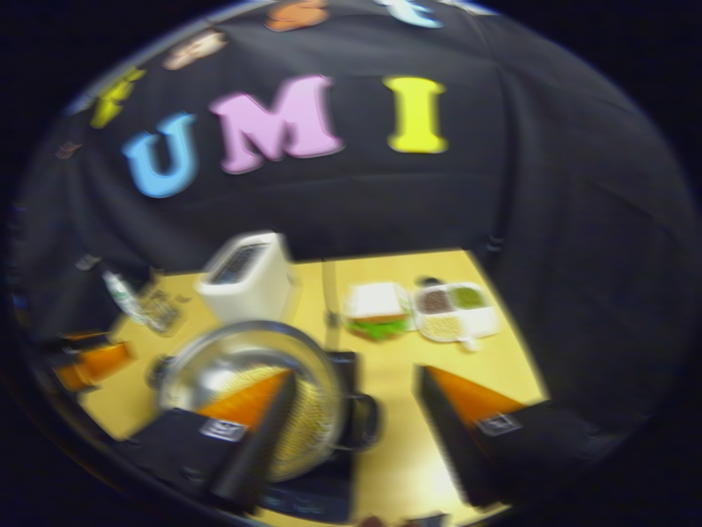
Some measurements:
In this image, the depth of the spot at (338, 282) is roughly 604 millimeters.
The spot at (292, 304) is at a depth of 552 millimeters.
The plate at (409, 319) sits 391 millimeters from the camera.
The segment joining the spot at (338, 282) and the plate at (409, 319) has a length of 256 millimeters.
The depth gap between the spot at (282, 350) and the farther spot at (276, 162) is 335 millimeters.
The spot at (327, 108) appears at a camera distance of 554 millimeters.
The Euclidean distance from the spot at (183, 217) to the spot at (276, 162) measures 420 millimeters.
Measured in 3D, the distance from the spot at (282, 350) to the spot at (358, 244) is 574 millimeters.
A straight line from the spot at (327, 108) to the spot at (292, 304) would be 629 millimeters long.
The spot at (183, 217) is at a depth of 705 millimeters.
